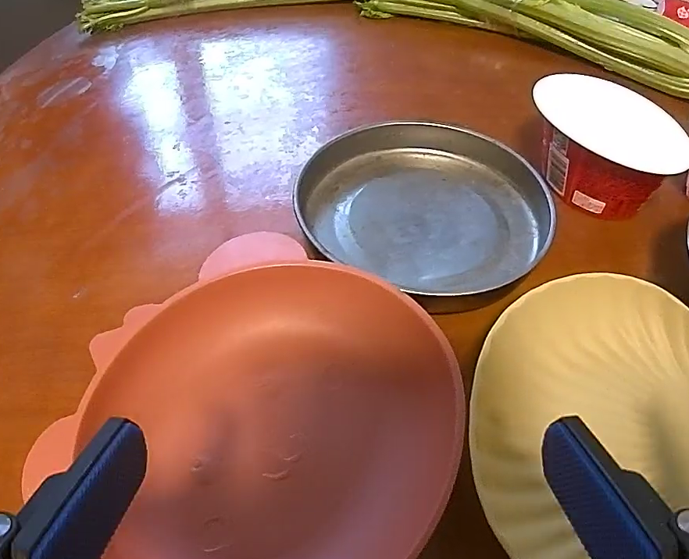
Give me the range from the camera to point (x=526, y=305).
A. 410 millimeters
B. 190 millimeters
B.
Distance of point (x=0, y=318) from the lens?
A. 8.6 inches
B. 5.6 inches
A.
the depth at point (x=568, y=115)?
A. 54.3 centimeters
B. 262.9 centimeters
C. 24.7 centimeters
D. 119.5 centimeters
C.
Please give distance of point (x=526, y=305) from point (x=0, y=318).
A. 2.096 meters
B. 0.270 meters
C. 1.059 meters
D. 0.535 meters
B.
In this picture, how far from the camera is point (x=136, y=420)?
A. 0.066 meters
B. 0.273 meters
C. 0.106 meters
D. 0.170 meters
D.
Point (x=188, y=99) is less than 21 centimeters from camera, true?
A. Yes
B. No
B.
